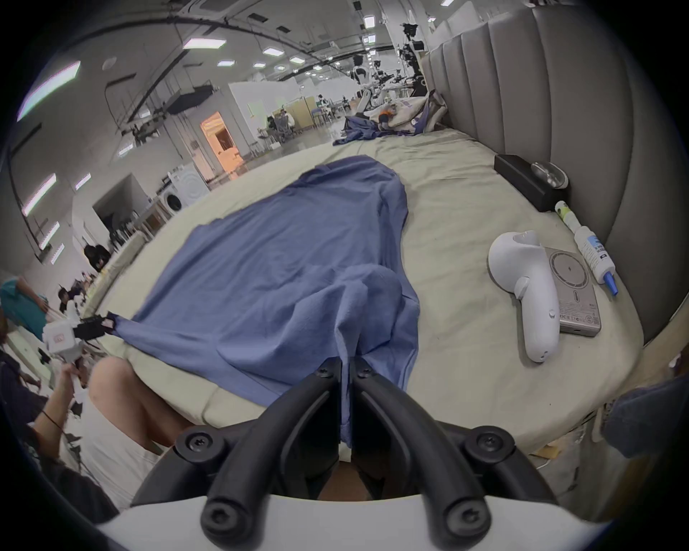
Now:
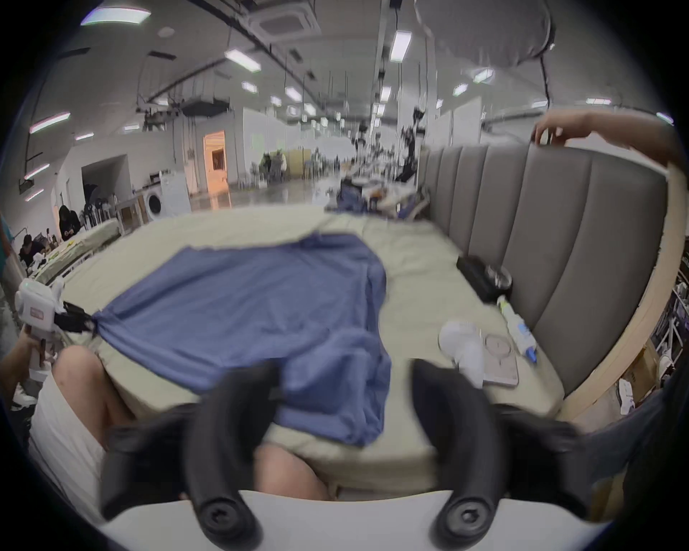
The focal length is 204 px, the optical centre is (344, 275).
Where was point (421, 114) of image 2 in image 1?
[413, 28]
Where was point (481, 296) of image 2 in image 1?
[533, 202]
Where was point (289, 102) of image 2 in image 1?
[273, 61]
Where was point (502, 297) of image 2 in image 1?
[560, 203]
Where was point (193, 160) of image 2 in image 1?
[199, 149]
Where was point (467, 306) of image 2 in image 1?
[519, 215]
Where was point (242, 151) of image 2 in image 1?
[244, 123]
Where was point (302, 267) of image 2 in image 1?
[306, 206]
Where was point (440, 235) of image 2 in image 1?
[468, 140]
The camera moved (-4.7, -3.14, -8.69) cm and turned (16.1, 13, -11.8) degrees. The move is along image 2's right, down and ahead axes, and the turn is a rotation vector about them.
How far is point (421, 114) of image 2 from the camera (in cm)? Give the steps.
Same point in image 1: (413, 28)
Lens distortion: too large to triangulate
Estimated depth ≈ 193.8 cm
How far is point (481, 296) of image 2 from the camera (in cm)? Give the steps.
Same point in image 1: (533, 202)
Lens distortion: too large to triangulate
Estimated depth ≈ 36.7 cm
